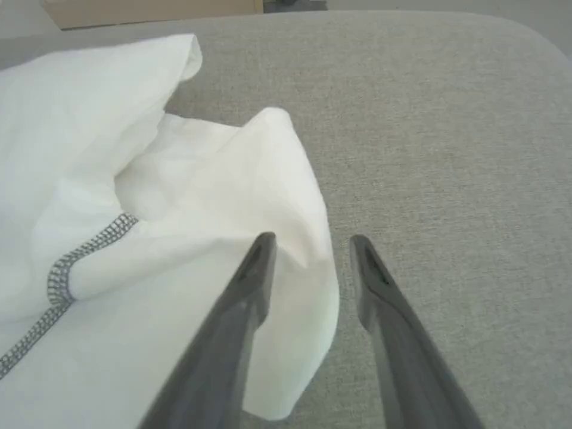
Query: Tell me how far into the scene pixel (30, 364) sits, measured from the camera.
Result: approximately 14.3cm
Query: what depth is pixel (473, 357) at
Result: approximately 14.8cm
Query: depth of pixel (118, 162)
Result: approximately 15.9cm
Query: Verify: pixel (489, 87) has smaller depth from the camera than pixel (47, 131). True or false?
Result: false
Query: Tell me the distance between pixel (118, 162) and pixel (307, 260).
Result: approximately 11.2cm
Query: What is the distance between the camera and pixel (90, 56)?
Result: approximately 16.1cm
Query: I want to know how far pixel (489, 87) is from pixel (473, 357).
Result: approximately 19.0cm
